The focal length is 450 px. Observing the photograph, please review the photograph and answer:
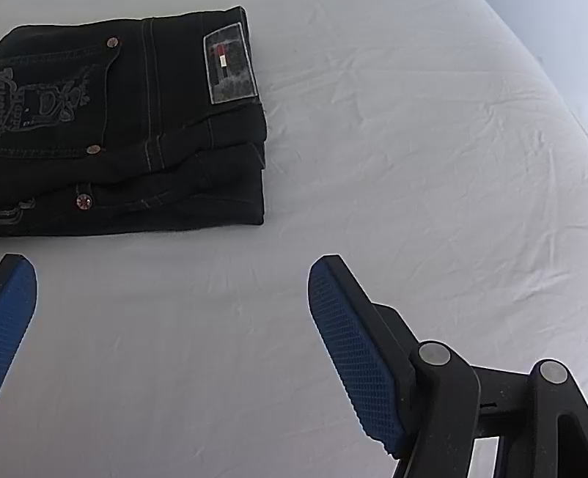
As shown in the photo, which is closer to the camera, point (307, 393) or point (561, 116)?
point (307, 393)

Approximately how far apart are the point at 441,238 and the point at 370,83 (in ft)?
0.511

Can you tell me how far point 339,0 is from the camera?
17.86 inches

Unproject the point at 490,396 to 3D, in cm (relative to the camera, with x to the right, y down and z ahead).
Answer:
(4.5, 3.5, 9.0)

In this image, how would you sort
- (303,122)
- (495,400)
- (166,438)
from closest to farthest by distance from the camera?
1. (495,400)
2. (166,438)
3. (303,122)

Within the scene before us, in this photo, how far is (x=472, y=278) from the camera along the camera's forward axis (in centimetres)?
29.1

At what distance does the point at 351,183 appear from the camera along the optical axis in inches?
12.91

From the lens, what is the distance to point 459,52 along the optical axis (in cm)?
40.8

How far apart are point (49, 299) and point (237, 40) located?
0.268 m

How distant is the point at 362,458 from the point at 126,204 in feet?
0.699

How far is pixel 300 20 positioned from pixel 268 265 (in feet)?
0.898

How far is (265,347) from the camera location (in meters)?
0.265

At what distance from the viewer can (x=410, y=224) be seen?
311 mm

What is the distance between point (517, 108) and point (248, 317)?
308 mm

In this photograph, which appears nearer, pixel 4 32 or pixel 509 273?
pixel 509 273

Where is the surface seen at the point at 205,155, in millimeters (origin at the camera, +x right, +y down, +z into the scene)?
(-60, -57, 305)

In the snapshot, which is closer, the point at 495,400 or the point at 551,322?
the point at 495,400

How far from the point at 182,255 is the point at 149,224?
0.030 metres

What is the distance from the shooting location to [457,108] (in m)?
0.371

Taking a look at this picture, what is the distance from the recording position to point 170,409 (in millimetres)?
240

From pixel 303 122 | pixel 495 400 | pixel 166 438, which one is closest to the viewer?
pixel 495 400

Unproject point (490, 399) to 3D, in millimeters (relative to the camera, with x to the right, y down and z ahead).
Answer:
(44, 36, 89)

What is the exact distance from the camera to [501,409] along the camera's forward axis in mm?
87
